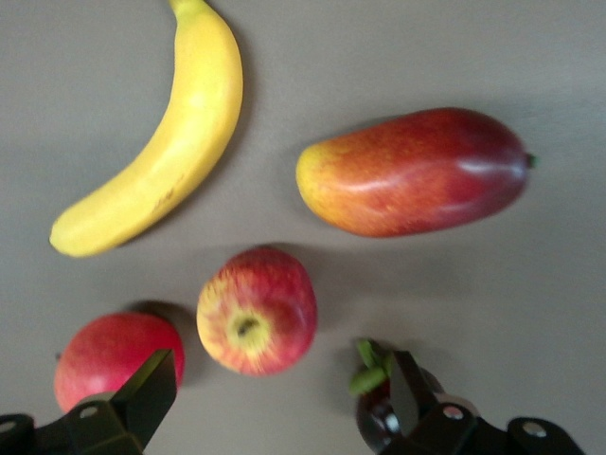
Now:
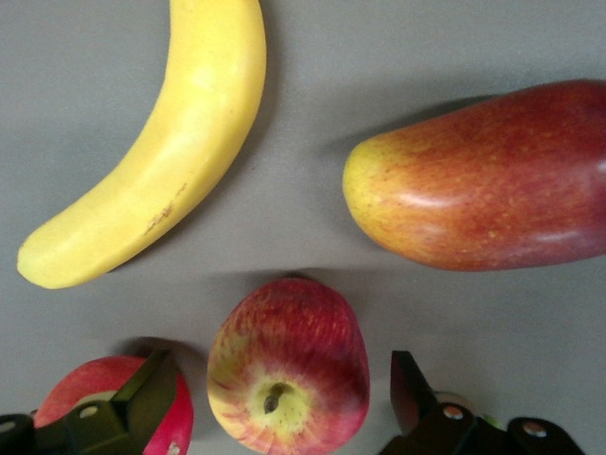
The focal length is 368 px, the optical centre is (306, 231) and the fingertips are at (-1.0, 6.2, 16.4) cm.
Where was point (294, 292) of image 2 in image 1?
[261, 255]
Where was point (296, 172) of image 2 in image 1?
[266, 168]
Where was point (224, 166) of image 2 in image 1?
[212, 163]
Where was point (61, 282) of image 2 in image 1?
[84, 250]
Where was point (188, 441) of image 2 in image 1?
[182, 373]
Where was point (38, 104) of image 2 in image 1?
[68, 115]
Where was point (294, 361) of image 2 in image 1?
[258, 298]
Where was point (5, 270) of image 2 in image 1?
[36, 244]
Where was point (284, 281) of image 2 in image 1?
[256, 250]
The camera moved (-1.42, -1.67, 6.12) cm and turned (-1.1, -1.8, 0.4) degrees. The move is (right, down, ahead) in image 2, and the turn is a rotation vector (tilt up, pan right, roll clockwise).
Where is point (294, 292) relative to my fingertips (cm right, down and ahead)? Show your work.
Match in image 1: (261, 255)
Lens distortion: small
With the camera's turn undone = (261, 255) rotated by (1.1, 1.8, -0.4) degrees = (273, 248)
Parallax in y = 248 − 292 = -44 px
Pixels from centre = 248 − 231 = 17 px
Depth = (focal length × move down − pixels from centre × move ahead) / parallax = (368 × (-1.67) − 17 × 6.12) / (-44) = (-614.56 − 104.04) / (-44) = -718.6 / (-44) = 16.3 cm
Right of the camera = (x − centre x) × depth / focal length = (294 − 306) × 16.3 / 368 = -0.5 cm
Down from the camera = (y − centre y) × depth / focal length = (292 − 231) × 16.3 / 368 = 2.7 cm
Offset = (right, down, depth) − fingertips = (-0.5, 2.7, 16.3) − (-1.0, 6.2, 16.4) = (0.5, -3.5, -0.1) cm
Between the fingers? no
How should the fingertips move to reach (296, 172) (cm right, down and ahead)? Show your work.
Match in image 1: (266, 168)
Lens distortion: small
With the camera's turn undone = (266, 168) rotated by (1.1, 1.8, -0.4) degrees = (277, 161)
Parallax in x = 277 − 296 = -19 px
Pixels from centre = 277 − 306 = -29 px
Depth = (focal length × move right − pixels from centre × move ahead) / parallax = (368 × (-1.42) − (-29) × 6.12) / (-19) = (-522.56 − (-177.48)) / (-19) = -345.08 / (-19) = 18.2 cm
Right of the camera = (x − centre x) × depth / focal length = (296 − 306) × 18.2 / 368 = -0.5 cm
Down from the camera = (y − centre y) × depth / focal length = (172 − 231) × 18.2 / 368 = -2.9 cm
Offset = (right, down, depth) − fingertips = (-0.5, -2.9, 18.2) − (-1.0, 6.2, 16.4) = (0.5, -9.1, 1.8) cm
Between the fingers? no
